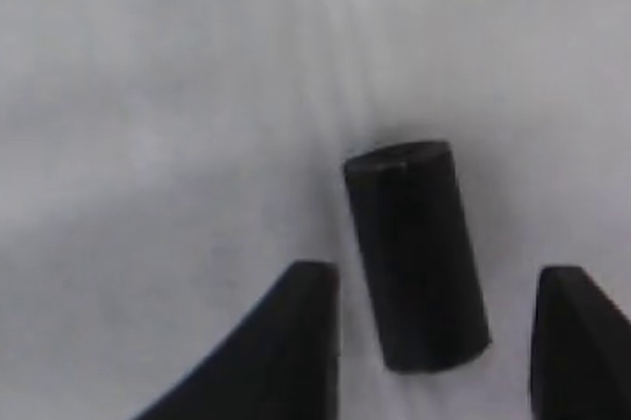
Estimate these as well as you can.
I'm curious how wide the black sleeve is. Approximately 1.7 cm.
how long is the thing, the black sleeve Approximately 3.5 cm.
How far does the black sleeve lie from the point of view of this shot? Approximately 13.0 cm.
